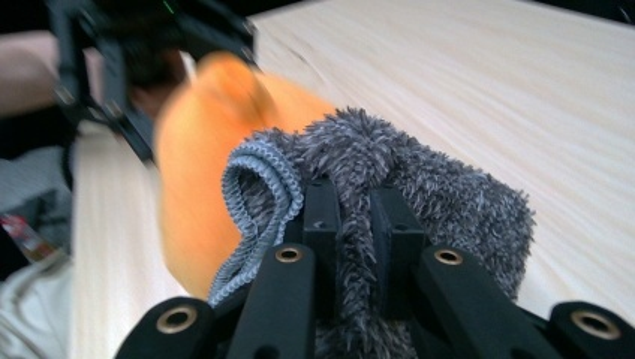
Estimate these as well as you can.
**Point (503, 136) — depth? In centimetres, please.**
27 cm from the camera.

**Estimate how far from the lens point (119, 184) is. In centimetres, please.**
I'd estimate 28 cm.

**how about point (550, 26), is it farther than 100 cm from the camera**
no

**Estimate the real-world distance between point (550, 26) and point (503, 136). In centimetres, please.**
Looks like 25 cm.

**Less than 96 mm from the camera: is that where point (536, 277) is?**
no

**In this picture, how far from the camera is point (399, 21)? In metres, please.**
I'd say 0.47 m.

